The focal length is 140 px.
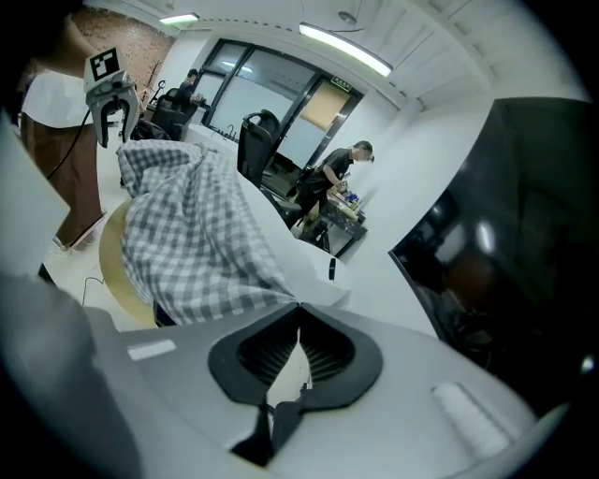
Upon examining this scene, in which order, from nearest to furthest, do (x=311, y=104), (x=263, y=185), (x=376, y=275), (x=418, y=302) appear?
(x=418, y=302), (x=376, y=275), (x=311, y=104), (x=263, y=185)

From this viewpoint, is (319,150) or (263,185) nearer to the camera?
(319,150)

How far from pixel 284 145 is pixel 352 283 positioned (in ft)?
8.967

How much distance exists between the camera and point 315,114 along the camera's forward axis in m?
2.202

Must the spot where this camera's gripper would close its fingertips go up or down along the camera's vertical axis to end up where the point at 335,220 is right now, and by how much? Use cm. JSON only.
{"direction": "up", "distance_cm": 17.9}

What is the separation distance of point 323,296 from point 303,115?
299.5 centimetres

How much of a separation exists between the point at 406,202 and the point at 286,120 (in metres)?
2.543

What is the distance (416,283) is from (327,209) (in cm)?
106.1

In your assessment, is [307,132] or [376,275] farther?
[307,132]

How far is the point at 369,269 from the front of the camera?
1.031 meters

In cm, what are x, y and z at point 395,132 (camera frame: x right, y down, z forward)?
(146.9, -156.0, 165.2)

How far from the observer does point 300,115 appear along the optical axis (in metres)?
2.245

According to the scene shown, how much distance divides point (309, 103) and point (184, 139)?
2388 mm

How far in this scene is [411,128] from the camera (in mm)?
1441

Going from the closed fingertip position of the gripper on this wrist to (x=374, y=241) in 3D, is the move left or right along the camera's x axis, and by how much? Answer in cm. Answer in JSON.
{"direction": "right", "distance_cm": 66.2}

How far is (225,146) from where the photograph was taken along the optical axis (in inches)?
75.93

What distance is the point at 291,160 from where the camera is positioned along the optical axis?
269.0 centimetres

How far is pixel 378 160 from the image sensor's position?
188.9 centimetres

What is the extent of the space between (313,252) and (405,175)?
3.976ft

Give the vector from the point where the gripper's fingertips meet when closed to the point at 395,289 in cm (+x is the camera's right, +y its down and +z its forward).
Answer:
(58.3, 28.6, 62.1)

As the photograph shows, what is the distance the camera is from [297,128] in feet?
7.798

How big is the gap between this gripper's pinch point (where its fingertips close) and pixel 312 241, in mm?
1471

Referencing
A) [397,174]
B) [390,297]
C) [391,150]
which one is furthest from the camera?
[391,150]

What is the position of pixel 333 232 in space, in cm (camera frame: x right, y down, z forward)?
(48.4, -1.6, 199.9)

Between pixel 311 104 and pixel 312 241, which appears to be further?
pixel 311 104

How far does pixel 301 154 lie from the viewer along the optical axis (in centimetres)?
261.4

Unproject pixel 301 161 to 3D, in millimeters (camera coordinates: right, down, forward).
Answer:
(38, -1459, 2674)
